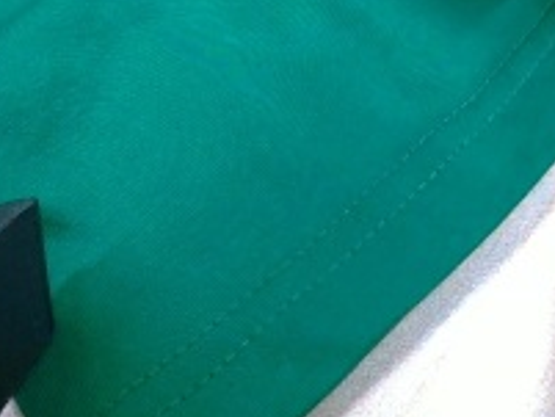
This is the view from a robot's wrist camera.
[request] What's the depth of the spot at <114, 89> in this frame? In cm, please. Leave out the unit.
[reply] 10.4
[request] Checking: how far is the spot at <31, 175> from my camera right now? In cm, please. Leave out the unit.
[reply] 9.9
[request] Determine whether the spot at <512, 6> is located at a distance greater than 6.7 cm from the camera. Reply YES or NO.
[reply] YES
[request] How far into the scene is the green cloth at pixel <252, 125>, counting from the camera? In cm, please. Leave out the unit.
[reply] 10.1
[request] Can you measure the spot at <324, 241> to the spot at <512, 6>? In cm, please. Leave out the unit.
[reply] 6.0
[request] Please determine how far apart the spot at <503, 341> and the green cloth at pixel <252, 125> are. In cm, please. Leave out the unit.
[reply] 5.4
[request] Camera distance of the spot at <503, 341>? In cm, please. Leave out the unit.
[reply] 9.8
[request] What's the depth of the spot at <133, 73> in this frame? In cm, please. Leave out the unit.
[reply] 10.5
